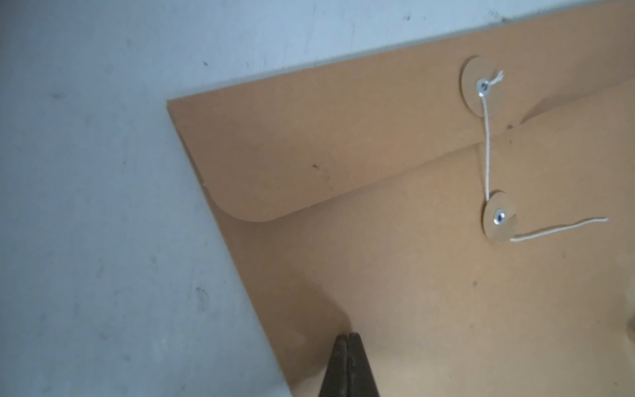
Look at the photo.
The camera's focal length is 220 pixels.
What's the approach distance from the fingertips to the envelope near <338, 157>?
22 mm
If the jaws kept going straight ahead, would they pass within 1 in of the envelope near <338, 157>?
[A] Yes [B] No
B
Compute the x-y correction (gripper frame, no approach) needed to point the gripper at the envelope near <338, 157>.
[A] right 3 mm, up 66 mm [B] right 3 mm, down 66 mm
A
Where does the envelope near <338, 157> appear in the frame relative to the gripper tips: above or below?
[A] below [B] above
B
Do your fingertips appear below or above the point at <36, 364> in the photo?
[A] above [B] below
A
